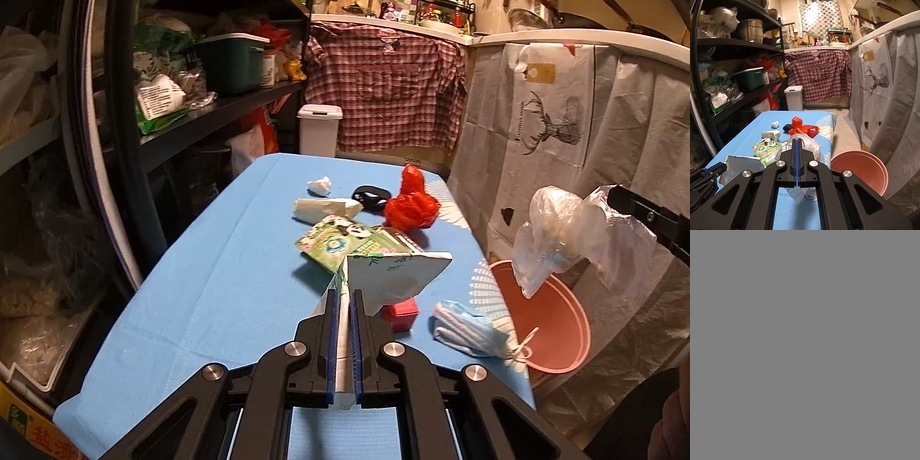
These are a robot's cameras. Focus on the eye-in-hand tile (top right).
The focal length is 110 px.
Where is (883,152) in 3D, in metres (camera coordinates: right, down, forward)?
(0.367, 0.170, 0.383)

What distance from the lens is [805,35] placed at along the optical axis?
54.27 inches

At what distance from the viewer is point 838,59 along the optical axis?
111.2cm

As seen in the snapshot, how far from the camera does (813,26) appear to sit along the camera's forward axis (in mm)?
1429

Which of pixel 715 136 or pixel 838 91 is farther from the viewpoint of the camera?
pixel 838 91

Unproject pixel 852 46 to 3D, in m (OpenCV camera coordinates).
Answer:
(0.494, -0.682, 0.850)

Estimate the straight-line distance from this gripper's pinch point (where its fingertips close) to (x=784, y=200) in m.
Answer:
0.21

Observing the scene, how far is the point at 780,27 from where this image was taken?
1.00 m

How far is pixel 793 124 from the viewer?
40.5 cm

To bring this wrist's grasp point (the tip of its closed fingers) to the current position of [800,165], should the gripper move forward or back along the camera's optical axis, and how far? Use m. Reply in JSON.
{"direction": "back", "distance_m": 0.049}

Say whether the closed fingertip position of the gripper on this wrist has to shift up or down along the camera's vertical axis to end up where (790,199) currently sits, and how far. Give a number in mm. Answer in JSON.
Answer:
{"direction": "down", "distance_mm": 183}

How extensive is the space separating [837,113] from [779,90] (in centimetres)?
79.9

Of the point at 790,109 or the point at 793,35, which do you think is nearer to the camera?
the point at 790,109

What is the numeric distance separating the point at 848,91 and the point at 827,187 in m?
1.33

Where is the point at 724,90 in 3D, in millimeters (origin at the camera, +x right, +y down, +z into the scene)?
(-455, -144, 484)

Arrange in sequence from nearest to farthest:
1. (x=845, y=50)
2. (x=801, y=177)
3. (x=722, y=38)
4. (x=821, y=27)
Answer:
1. (x=801, y=177)
2. (x=722, y=38)
3. (x=845, y=50)
4. (x=821, y=27)

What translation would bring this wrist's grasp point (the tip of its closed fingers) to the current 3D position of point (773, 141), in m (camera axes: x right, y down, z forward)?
(-0.105, 0.059, 0.247)

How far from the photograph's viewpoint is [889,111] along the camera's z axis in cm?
35.1

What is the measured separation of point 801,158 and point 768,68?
1.04m

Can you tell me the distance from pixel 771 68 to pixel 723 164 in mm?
1118

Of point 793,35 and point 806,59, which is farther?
point 793,35

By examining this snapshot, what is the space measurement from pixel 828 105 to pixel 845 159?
44.71 inches

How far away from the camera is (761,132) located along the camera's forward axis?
0.51 meters

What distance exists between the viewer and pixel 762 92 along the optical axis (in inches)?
30.95

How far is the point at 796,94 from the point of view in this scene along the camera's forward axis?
3.933ft

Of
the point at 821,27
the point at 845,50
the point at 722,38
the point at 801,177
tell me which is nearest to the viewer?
the point at 801,177

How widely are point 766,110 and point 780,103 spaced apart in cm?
50.2
